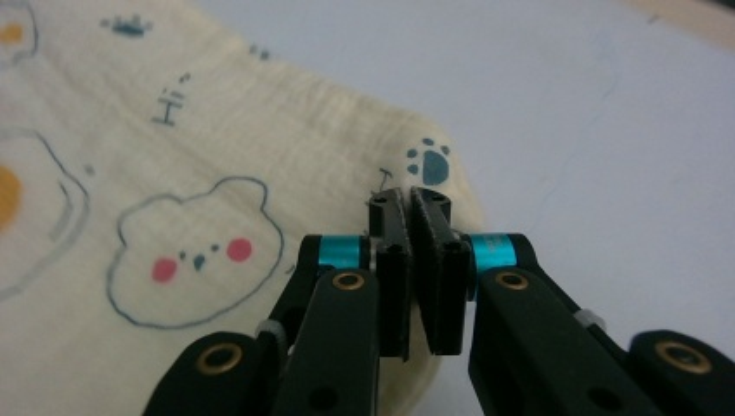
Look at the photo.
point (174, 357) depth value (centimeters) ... 10.6
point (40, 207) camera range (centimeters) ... 12.5
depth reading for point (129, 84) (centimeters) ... 15.1
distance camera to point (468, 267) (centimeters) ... 7.7
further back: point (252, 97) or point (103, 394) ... point (252, 97)
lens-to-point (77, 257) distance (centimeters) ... 11.8
